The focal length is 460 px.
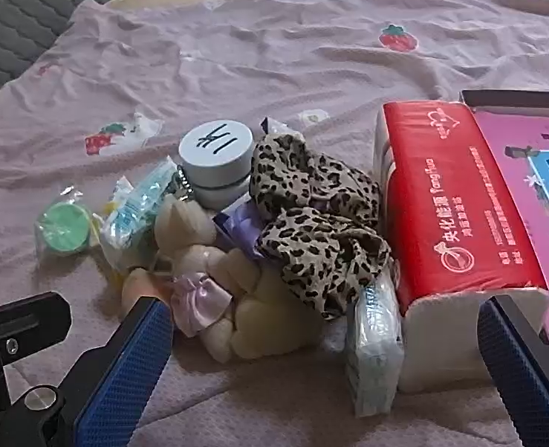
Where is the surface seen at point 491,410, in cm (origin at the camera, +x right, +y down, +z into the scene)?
(12.0, 11.1, 22.7)

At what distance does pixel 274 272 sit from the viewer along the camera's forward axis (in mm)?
255

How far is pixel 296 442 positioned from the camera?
24.5 centimetres

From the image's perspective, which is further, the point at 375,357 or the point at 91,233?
the point at 91,233

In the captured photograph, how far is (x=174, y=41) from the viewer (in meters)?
0.68

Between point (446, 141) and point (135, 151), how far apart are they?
0.30 m

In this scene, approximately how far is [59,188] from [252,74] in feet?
0.95

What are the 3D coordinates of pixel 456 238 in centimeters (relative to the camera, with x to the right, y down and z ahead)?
(9.0, 0.9, 21.7)

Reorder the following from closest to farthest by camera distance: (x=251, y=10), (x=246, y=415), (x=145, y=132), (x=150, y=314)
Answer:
1. (x=150, y=314)
2. (x=246, y=415)
3. (x=145, y=132)
4. (x=251, y=10)

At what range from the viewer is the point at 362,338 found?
0.19 metres

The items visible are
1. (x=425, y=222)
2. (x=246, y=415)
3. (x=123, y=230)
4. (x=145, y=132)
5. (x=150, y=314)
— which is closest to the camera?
(x=150, y=314)

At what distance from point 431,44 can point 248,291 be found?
0.49 m

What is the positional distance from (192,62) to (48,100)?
222mm

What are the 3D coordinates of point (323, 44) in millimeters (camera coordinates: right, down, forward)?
(67, -253, 614)

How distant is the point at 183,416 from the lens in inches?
10.33

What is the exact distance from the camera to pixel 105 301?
0.33 metres

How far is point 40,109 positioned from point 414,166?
1.773ft

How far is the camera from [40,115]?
56.6cm

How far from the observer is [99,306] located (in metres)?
0.32

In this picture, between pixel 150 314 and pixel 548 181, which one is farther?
pixel 548 181

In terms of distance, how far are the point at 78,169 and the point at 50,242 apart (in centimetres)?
12.7

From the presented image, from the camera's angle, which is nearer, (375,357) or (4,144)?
(375,357)

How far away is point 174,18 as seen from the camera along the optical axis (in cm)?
76.5
